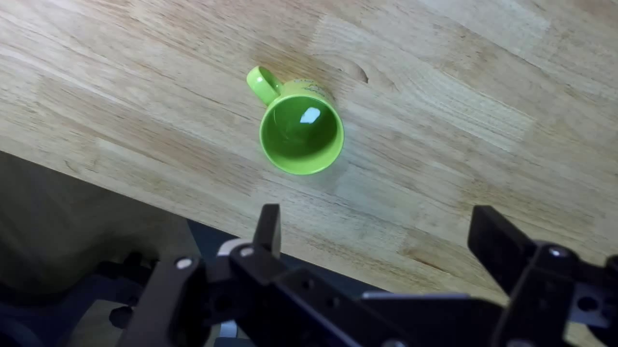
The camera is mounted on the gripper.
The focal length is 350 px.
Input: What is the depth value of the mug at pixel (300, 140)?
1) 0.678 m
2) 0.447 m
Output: 2) 0.447 m
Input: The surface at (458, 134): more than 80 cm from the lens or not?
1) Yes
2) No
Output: 2) No
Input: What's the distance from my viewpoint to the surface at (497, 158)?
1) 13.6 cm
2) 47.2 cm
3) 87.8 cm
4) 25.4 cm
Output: 2) 47.2 cm
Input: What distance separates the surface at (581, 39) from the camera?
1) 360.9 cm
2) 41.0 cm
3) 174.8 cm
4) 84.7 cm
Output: 2) 41.0 cm
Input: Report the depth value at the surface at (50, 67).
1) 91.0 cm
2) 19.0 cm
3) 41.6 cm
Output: 3) 41.6 cm
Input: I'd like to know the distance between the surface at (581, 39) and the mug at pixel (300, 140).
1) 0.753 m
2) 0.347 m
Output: 2) 0.347 m
